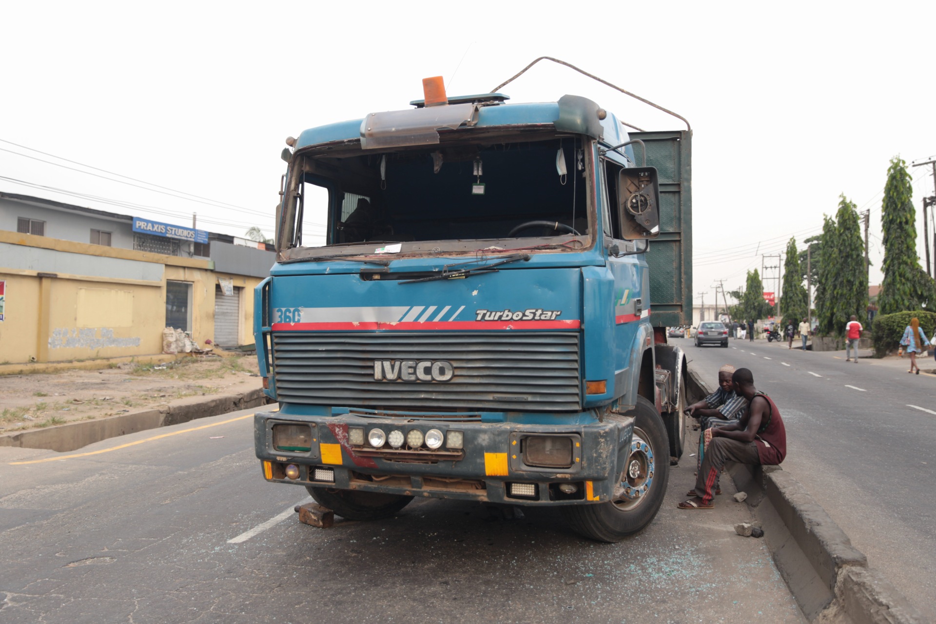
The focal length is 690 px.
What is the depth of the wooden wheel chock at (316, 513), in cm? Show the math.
Edge pixels: (294, 509), (333, 519)
Physical size: about 29.1 cm
Size in the image = sqrt((333 - 294)^2 + (519 - 509)^2) = 40 px
Depth = focal length * physical size / size in the image = 690 * 29.1 / 40 = 502.0 cm
